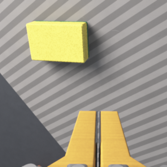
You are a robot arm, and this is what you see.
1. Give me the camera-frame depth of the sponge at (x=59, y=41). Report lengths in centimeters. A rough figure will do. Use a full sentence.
The depth of the sponge at (x=59, y=41) is 37 cm.
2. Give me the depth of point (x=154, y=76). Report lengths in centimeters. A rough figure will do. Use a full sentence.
The depth of point (x=154, y=76) is 38 cm.
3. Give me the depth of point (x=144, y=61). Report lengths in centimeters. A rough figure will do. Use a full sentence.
The depth of point (x=144, y=61) is 38 cm.
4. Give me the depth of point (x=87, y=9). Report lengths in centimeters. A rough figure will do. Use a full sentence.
The depth of point (x=87, y=9) is 37 cm.
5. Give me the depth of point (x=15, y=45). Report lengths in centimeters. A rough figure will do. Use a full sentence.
The depth of point (x=15, y=45) is 44 cm.
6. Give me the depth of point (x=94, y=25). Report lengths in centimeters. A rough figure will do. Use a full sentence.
The depth of point (x=94, y=25) is 38 cm.
